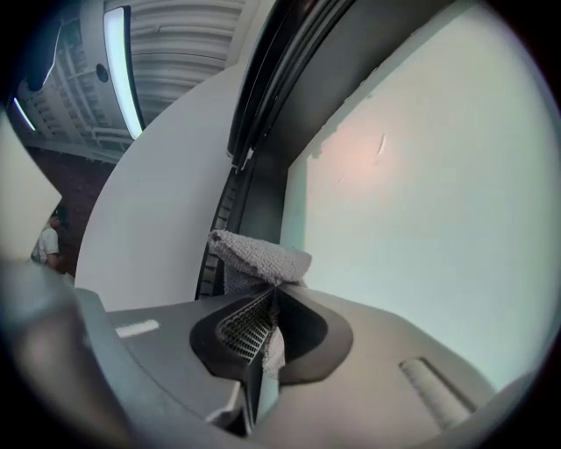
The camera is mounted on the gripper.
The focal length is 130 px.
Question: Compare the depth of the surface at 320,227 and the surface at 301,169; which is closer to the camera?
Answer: the surface at 320,227

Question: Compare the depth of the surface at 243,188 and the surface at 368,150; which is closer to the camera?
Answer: the surface at 368,150

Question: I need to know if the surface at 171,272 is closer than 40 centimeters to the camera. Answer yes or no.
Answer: yes

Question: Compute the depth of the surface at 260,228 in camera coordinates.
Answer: approx. 17.7 centimeters

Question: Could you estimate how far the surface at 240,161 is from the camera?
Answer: approx. 17.2 centimeters

